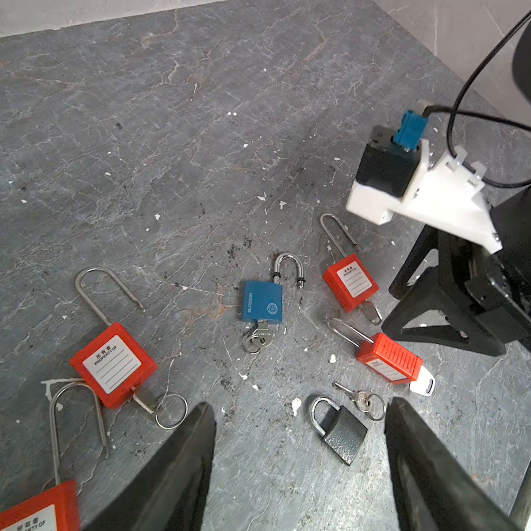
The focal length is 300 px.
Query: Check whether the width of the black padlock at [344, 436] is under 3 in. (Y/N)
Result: Y.
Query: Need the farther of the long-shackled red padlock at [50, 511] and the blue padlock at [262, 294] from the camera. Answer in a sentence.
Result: The blue padlock is deeper.
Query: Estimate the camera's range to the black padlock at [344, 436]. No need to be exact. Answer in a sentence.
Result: It's about 10 in away.
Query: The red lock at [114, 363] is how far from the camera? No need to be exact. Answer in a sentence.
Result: That's 9 in.
